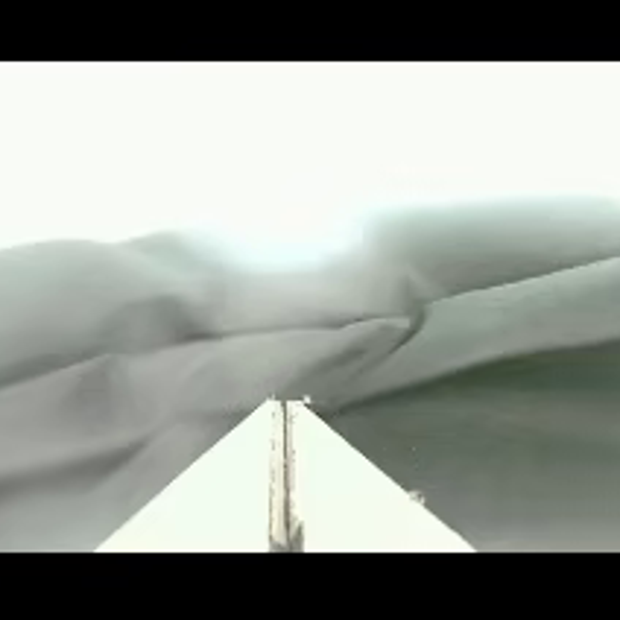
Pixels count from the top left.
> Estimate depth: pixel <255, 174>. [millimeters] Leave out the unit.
316
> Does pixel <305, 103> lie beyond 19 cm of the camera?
yes
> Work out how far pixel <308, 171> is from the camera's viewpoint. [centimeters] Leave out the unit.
34.1
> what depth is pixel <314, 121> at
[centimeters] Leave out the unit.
33.5
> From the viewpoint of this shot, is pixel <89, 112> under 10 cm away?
no
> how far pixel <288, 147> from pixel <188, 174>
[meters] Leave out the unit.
0.058
